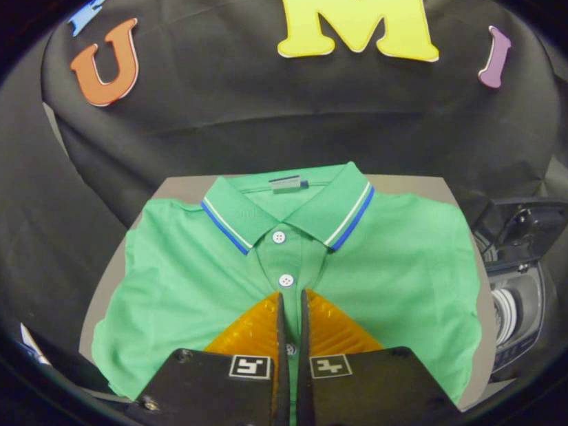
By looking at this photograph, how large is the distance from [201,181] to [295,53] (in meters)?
0.358

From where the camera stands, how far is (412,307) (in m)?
0.120

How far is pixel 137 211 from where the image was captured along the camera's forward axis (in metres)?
0.813

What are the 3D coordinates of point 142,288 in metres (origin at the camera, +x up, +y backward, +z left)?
(-0.077, -0.158, 0.128)

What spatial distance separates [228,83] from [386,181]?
42.9 cm

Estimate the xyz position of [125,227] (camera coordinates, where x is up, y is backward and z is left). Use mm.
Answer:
(-74, -768, 680)

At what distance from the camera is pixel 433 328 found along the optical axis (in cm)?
10.4

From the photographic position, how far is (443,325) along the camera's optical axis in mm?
103

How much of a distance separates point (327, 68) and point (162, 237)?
0.472 meters

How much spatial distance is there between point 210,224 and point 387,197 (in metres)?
0.170

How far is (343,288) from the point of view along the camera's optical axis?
14.2 centimetres

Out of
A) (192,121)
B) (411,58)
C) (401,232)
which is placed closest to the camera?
(401,232)

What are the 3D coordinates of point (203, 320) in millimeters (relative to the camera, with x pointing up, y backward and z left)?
(-89, -135, 59)

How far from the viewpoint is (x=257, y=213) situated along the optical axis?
0.631 feet

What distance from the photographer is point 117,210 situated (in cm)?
76.6

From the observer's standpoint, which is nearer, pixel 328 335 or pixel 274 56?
pixel 328 335

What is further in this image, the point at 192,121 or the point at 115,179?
the point at 115,179

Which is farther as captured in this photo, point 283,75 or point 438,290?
point 283,75

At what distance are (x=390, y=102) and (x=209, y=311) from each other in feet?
1.876

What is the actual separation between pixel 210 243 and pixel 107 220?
819mm

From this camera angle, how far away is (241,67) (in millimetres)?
378

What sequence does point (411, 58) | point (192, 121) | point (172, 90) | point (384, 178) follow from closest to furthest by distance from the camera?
point (384, 178)
point (411, 58)
point (172, 90)
point (192, 121)

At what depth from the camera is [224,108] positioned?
18.53 inches
